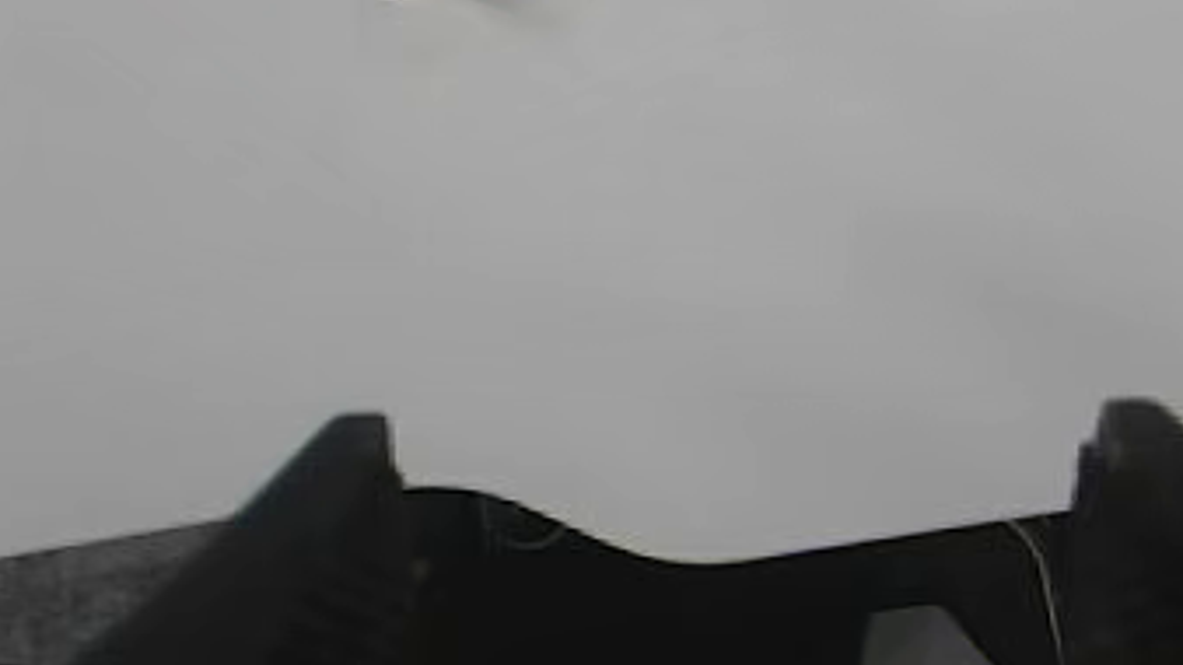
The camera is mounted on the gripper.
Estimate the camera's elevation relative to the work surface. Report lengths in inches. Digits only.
13
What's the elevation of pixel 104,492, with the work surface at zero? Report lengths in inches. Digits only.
0
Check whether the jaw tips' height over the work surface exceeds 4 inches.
yes
